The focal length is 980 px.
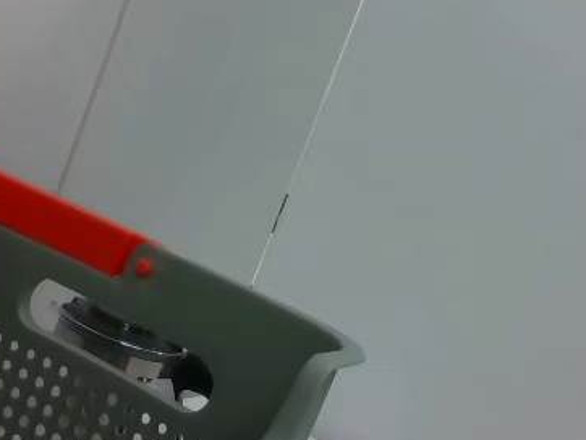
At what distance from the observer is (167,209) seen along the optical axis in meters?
0.775

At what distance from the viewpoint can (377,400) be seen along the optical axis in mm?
931

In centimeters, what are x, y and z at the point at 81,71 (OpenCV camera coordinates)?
(-13.3, -9.4, 62.0)

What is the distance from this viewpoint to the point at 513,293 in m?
0.891

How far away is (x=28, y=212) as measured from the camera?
47.5 cm

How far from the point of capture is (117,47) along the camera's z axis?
2.110 feet

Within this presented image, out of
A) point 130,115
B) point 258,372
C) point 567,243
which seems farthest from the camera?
point 567,243

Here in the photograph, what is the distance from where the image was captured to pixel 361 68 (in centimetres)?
96.6

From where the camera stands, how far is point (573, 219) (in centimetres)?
87.7

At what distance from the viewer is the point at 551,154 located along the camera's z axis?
89.0 centimetres

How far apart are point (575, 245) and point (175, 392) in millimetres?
426

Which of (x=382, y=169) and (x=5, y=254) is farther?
(x=382, y=169)

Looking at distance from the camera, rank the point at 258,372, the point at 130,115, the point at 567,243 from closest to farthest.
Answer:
the point at 258,372 → the point at 130,115 → the point at 567,243

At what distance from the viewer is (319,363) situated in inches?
13.40

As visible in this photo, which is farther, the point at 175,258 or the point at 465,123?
the point at 465,123

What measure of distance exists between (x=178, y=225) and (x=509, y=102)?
1.074 feet

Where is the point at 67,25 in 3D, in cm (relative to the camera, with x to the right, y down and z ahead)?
(-13.6, -11.8, 59.1)

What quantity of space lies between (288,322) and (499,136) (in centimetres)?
54.1

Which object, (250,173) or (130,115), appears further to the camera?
(250,173)

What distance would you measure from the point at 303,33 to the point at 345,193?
0.549 ft

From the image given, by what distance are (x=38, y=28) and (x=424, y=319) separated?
0.488 m

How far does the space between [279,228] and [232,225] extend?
10.2cm

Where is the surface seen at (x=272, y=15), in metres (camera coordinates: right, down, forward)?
(-0.017, -0.170, 0.818)
